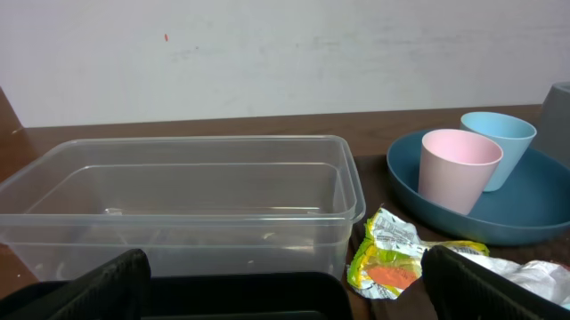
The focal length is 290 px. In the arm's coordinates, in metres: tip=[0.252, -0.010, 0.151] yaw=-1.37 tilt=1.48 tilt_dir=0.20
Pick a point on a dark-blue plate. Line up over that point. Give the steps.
Dark-blue plate: pixel (519, 214)
Spot straight below the gripper: below the picture
Offset right in the picture ≈ 0.265 m
Offset up in the picture ≈ 0.185 m
Picture right, in the arm's axes = (cos(yaw), sin(yaw)) = (cos(-1.37), sin(-1.37)) = (0.199, -0.980)
Picture up, in the arm's axes = (-sin(yaw), cos(yaw)) = (0.980, 0.199)
Move = offset right · picture right + offset up · picture up = 0.265 · (0.199, -0.980) + 0.185 · (0.980, 0.199) = (0.234, -0.223) m
Target = tip + move = (0.252, -0.010) + (0.234, -0.223) = (0.486, -0.233) m
Length of the move = √(0.234² + (-0.223)²) = 0.323 m
Lined up before the move (within 0.02 m)? 0.323 ≥ 0.02, so no
